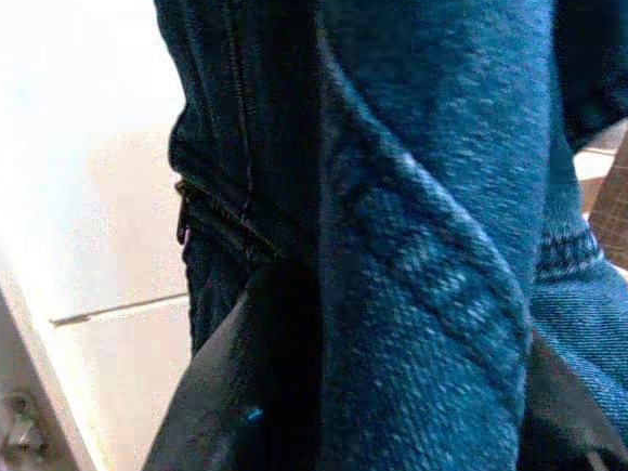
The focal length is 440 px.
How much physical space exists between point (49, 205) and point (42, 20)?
9.7cm

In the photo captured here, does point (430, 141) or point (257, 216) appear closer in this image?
point (430, 141)

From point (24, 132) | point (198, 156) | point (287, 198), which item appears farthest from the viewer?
point (24, 132)

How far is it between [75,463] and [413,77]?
35.1cm

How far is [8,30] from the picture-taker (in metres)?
0.22

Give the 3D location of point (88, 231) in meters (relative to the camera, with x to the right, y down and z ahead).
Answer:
(-0.134, -0.002, 0.264)

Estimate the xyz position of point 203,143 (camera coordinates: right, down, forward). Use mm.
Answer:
(-28, -23, 110)

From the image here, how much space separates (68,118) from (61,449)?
21.6 cm

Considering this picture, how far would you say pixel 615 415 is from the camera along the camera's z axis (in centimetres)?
8.5

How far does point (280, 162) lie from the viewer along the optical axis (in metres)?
0.09

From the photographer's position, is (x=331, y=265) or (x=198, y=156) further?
(x=198, y=156)

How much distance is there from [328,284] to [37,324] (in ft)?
0.90

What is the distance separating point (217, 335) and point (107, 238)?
227mm

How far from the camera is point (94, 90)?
24.1 cm

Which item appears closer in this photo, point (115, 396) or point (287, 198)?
point (287, 198)

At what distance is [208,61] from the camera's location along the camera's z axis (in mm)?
95

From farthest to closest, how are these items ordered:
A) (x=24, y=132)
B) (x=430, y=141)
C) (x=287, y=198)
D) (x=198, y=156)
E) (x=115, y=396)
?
1. (x=115, y=396)
2. (x=24, y=132)
3. (x=198, y=156)
4. (x=287, y=198)
5. (x=430, y=141)

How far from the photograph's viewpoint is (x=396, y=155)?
5.2 cm

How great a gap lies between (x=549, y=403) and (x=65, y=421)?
0.31m

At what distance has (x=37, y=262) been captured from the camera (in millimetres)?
258

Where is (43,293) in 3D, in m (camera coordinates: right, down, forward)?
(-0.161, 0.035, 0.265)

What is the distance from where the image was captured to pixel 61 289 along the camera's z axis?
0.27 meters

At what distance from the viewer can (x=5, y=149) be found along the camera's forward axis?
0.24m
